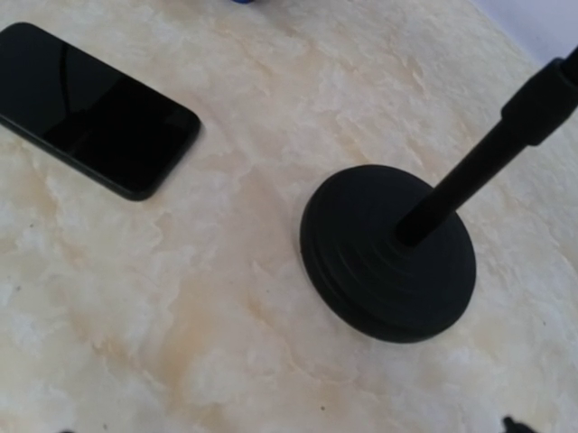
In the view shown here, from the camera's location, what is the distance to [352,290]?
23.4cm

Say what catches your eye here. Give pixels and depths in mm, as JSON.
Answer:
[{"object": "pole", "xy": [492, 158], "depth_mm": 187}, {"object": "black phone", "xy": [95, 108], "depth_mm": 251}]

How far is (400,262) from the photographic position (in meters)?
0.245

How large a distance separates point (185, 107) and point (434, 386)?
216mm

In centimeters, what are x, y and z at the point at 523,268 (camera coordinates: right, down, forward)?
(16.9, 3.7, 30.4)

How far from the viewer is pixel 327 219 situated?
25.3 cm

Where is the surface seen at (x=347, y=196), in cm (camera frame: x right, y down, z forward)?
(3.6, -1.2, 26.5)

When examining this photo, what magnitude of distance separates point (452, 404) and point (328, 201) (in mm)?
133

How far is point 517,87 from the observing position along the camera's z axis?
0.433 meters

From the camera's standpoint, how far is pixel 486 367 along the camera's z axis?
0.252 metres

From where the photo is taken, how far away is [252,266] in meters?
0.240

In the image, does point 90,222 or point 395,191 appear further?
point 395,191

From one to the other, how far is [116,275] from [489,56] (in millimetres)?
426

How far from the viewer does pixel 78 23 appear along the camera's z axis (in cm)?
29.1

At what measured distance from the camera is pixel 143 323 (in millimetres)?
207

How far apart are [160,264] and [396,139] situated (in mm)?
194

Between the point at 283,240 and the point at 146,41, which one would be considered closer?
the point at 283,240

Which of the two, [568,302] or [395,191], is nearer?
[395,191]
